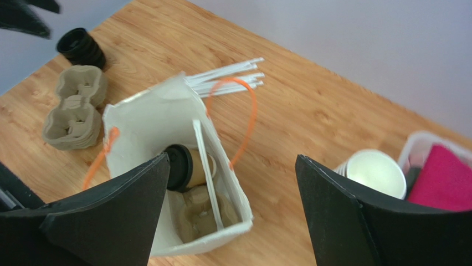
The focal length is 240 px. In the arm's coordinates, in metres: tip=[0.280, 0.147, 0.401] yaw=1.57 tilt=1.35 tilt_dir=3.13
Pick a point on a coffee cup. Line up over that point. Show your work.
Coffee cup: pixel (187, 177)
Going straight down, the gripper lands at: (231, 223)
Error right in the image ≈ -0.079 m
Error up in the image ≈ 0.069 m
Image right, in the arm's axes = (cos(yaw), sin(yaw)) = (cos(1.57), sin(1.57)) = (0.001, 1.000)
Image up, in the arm's axes = (-sin(yaw), cos(yaw)) = (-1.000, 0.001)
Move = error right × image right + error up × image up = -0.079 × (0.001, 1.000) + 0.069 × (-1.000, 0.001) = (-0.069, -0.079) m
New position = tip + move = (0.280, 0.147) + (-0.069, -0.079) = (0.211, 0.068) m
Length of the move = √((-0.069)² + (-0.079)²) = 0.105 m
Lined up to begin with (within 0.02 m)? 0.105 ≥ 0.02, so no
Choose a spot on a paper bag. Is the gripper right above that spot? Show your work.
Paper bag: pixel (154, 116)
Going straight down, the gripper lands at: (231, 223)
Error right in the image ≈ -0.124 m
Error up in the image ≈ 0.145 m
Image right, in the arm's axes = (cos(yaw), sin(yaw)) = (cos(1.57), sin(1.57)) = (0.001, 1.000)
Image up, in the arm's axes = (-sin(yaw), cos(yaw)) = (-1.000, 0.001)
Move = error right × image right + error up × image up = -0.124 × (0.001, 1.000) + 0.145 × (-1.000, 0.001) = (-0.145, -0.124) m
New position = tip + move = (0.280, 0.147) + (-0.145, -0.124) = (0.135, 0.023) m
Length of the move = √((-0.145)² + (-0.124)²) = 0.191 m
Lined up (within 0.02 m)? 0.191 ≥ 0.02, so no
